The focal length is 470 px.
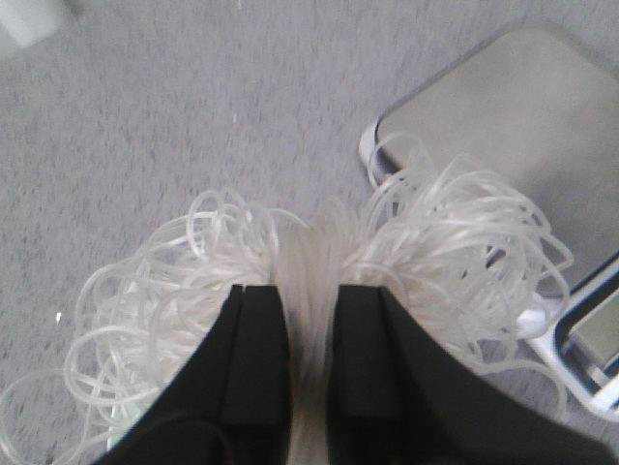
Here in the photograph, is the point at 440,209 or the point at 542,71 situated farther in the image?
the point at 542,71

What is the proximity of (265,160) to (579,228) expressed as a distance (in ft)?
0.64

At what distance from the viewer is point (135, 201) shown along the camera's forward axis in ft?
1.09

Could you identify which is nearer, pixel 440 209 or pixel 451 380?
pixel 451 380

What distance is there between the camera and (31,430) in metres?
0.27

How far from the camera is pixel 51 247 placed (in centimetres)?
32.7

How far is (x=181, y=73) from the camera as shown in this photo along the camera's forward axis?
1.269 feet

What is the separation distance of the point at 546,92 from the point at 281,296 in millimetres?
231

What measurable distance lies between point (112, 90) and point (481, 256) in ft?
1.11

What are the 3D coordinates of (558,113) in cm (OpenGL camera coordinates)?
(14.0, 5.5, -27.0)

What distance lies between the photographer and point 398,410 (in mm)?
77

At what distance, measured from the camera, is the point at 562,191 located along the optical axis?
249 mm

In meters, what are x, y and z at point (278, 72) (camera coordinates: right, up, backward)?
(-0.025, 0.108, -0.371)

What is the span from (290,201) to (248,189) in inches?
1.27

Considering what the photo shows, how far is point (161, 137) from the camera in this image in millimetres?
359

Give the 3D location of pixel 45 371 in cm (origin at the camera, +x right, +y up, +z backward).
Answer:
(-15.7, -9.5, -28.4)

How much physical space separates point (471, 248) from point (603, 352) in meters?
0.12

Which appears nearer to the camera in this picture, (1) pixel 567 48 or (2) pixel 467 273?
(2) pixel 467 273

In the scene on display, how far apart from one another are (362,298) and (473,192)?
0.314 ft

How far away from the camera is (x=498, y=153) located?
26.5 cm

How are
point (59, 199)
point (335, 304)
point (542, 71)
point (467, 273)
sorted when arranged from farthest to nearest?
point (59, 199) → point (542, 71) → point (467, 273) → point (335, 304)

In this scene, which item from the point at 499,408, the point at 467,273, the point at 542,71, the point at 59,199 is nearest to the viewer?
the point at 499,408

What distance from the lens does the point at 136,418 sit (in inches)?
7.03
